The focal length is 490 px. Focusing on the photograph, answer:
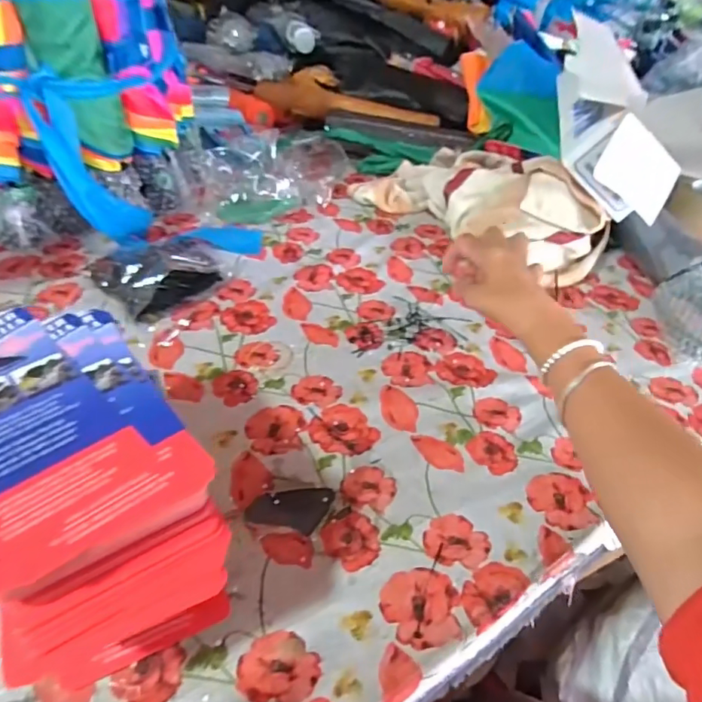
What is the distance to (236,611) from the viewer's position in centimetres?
28.3

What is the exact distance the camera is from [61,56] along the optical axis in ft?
1.646

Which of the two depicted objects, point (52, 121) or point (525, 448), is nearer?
point (525, 448)

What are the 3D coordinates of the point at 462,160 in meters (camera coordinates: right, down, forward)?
(0.153, -0.254, 0.687)

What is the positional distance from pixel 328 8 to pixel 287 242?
0.566 metres

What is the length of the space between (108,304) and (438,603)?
40.3 cm

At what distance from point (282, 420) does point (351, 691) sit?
0.203m

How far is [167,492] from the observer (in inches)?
9.14

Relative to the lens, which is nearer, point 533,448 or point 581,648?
point 533,448

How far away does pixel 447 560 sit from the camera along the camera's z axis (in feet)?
1.002

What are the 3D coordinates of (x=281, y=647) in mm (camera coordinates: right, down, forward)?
(-39, 168, 269)

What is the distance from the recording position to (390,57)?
896 millimetres

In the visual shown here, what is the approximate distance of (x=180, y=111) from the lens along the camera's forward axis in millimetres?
648

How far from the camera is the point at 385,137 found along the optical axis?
767 mm

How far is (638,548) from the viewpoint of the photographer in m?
0.273

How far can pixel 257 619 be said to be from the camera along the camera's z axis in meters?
0.280

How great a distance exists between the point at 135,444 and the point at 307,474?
137mm

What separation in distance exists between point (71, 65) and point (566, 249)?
0.529 m

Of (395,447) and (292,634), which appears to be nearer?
(292,634)

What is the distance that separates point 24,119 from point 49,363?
0.334 m

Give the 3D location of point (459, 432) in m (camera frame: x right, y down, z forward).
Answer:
(0.088, 0.067, 0.388)

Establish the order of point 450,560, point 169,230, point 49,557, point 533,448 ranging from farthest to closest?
point 169,230, point 533,448, point 450,560, point 49,557

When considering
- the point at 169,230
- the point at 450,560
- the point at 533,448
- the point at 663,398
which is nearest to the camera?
the point at 450,560
